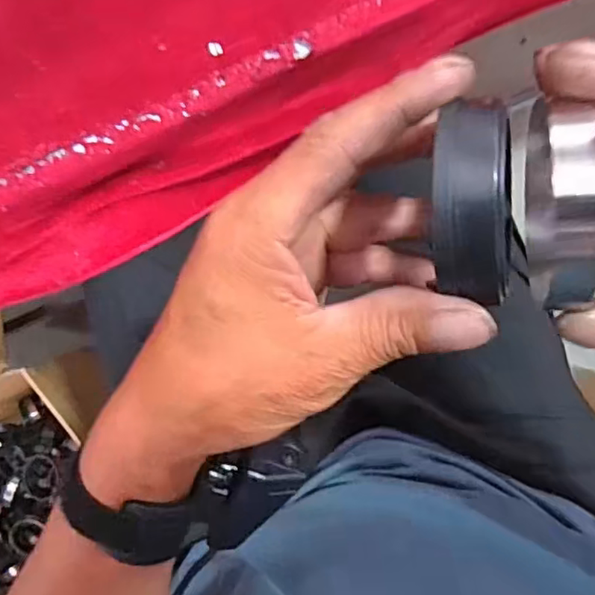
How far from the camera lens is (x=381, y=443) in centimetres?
46.2

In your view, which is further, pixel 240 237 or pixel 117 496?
pixel 117 496

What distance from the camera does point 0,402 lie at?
104.5 cm

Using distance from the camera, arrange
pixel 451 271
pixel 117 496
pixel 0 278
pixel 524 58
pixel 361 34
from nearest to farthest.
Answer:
pixel 451 271 < pixel 117 496 < pixel 361 34 < pixel 0 278 < pixel 524 58

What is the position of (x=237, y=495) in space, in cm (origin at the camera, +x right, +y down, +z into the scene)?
(-2.9, 9.0, 27.1)

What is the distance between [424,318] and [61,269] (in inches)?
13.14

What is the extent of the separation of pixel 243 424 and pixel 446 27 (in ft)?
1.025

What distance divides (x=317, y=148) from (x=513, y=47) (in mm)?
1058

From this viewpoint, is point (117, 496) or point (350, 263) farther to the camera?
point (350, 263)

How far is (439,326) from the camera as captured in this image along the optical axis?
7.48 inches

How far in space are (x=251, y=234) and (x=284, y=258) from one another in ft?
0.046

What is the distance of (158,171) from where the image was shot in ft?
1.343

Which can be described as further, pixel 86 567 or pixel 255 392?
pixel 86 567

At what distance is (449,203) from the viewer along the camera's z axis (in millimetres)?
173

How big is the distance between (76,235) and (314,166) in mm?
294

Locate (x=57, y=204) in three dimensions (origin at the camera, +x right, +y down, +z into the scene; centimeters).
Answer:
(-17.4, -6.8, 39.5)

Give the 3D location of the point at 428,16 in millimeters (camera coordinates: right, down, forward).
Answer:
(83, -183, 368)

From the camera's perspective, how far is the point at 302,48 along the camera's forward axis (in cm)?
36.6

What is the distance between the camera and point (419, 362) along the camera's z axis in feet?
1.533

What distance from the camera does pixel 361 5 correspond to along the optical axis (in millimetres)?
364

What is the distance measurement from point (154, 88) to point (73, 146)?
0.225 feet

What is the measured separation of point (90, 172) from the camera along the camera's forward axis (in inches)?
14.90

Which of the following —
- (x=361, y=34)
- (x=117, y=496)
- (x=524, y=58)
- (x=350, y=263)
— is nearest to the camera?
(x=117, y=496)
